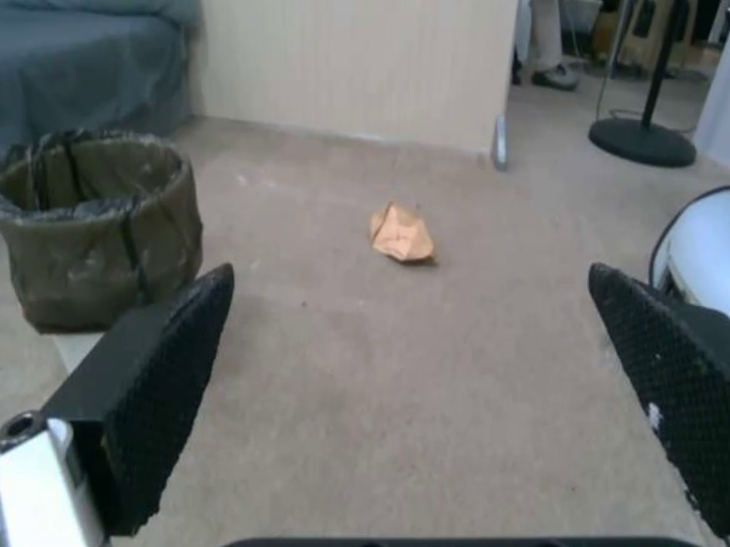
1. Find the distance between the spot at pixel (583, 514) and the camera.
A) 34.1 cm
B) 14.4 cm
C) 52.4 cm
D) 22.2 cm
C) 52.4 cm
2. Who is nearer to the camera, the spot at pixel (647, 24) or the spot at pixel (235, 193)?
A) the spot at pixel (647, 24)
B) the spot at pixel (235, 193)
B) the spot at pixel (235, 193)
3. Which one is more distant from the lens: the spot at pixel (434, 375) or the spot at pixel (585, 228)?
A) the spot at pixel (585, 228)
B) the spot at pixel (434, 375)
A) the spot at pixel (585, 228)
